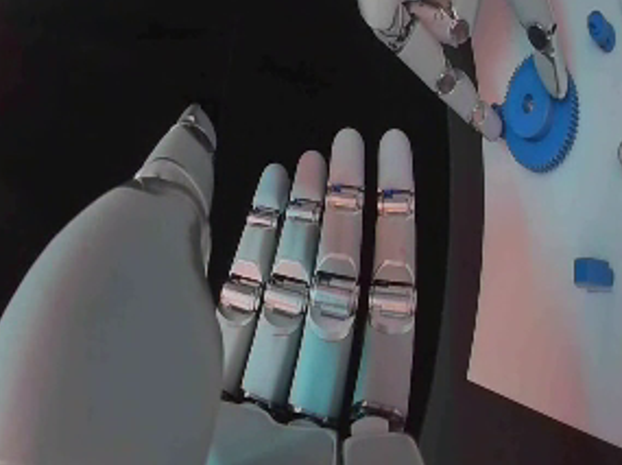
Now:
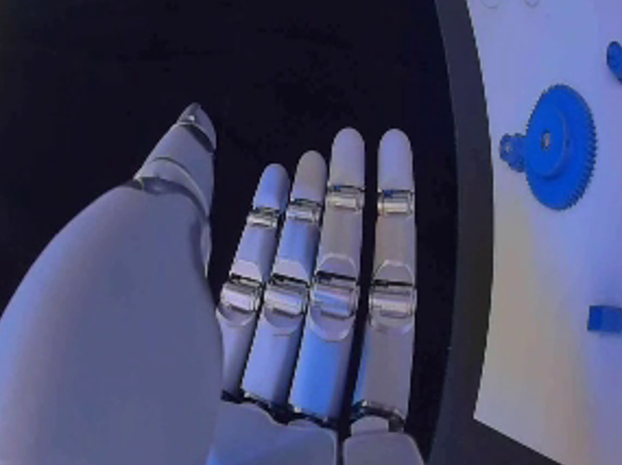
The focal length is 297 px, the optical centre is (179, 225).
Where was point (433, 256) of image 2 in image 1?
[425, 240]
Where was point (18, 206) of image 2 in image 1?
[18, 189]
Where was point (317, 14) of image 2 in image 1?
[314, 0]
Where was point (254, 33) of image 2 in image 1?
[251, 18]
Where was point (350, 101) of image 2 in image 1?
[345, 86]
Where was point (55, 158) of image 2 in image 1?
[54, 141]
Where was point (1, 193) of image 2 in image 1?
[0, 177]
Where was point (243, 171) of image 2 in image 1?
[239, 153]
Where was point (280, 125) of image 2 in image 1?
[276, 109]
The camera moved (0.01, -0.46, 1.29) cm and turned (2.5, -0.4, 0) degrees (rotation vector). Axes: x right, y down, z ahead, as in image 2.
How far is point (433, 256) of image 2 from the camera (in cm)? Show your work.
In image 1: (425, 240)
Lens distortion: too large to triangulate
Depth by eye: about 42.1 cm
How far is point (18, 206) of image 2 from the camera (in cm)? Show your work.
In image 1: (18, 189)
Lens distortion: too large to triangulate
Depth by eye: about 73.4 cm
